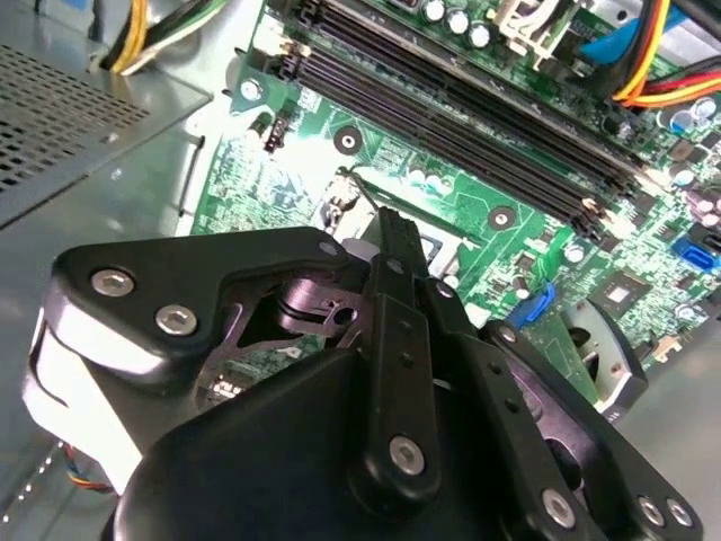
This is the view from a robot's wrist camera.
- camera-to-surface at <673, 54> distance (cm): 16
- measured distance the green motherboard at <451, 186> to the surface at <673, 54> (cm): 9
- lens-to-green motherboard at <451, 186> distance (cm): 19
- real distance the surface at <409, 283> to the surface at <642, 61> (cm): 9
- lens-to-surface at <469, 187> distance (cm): 19
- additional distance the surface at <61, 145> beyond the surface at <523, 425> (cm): 4
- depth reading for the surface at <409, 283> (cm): 12
